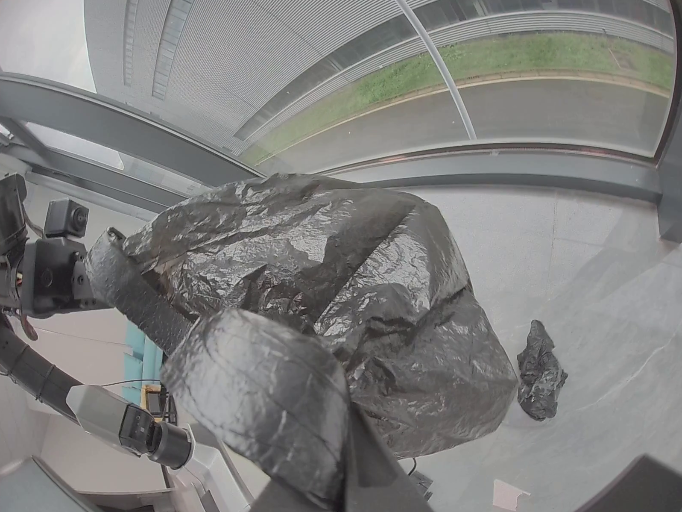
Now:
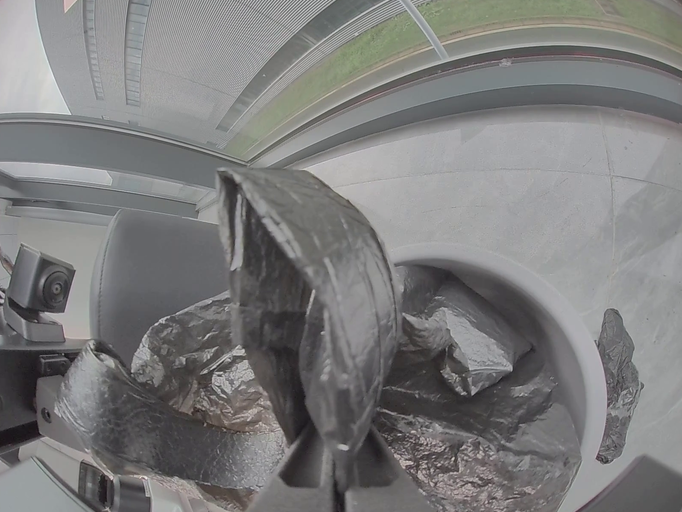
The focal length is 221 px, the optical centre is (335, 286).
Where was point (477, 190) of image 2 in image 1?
[459, 240]
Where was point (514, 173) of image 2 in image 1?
[485, 231]
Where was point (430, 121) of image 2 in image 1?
[435, 185]
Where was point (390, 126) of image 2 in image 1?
[407, 184]
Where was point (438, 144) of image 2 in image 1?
[438, 204]
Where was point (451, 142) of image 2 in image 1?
[447, 204]
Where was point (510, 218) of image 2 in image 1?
[479, 261]
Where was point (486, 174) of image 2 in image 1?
[467, 230]
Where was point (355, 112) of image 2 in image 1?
[382, 168]
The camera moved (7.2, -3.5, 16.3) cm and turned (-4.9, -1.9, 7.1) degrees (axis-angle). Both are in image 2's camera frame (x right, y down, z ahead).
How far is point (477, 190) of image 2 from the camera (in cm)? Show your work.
Same point in image 1: (459, 240)
Lens distortion: too large to triangulate
Estimated depth: about 29.8 cm
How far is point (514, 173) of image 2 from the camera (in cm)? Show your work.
Same point in image 1: (485, 231)
Lens distortion: too large to triangulate
Estimated depth: about 25.4 cm
